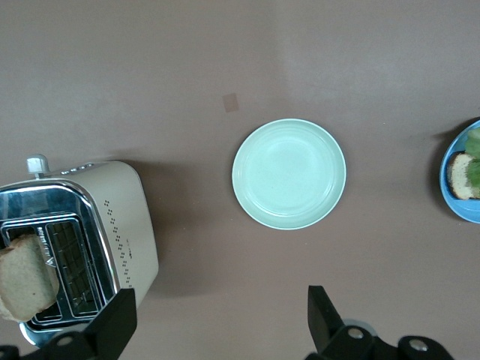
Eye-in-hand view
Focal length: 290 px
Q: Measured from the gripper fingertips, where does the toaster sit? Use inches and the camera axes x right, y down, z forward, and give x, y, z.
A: (-7.3, -1.1, 7.8)
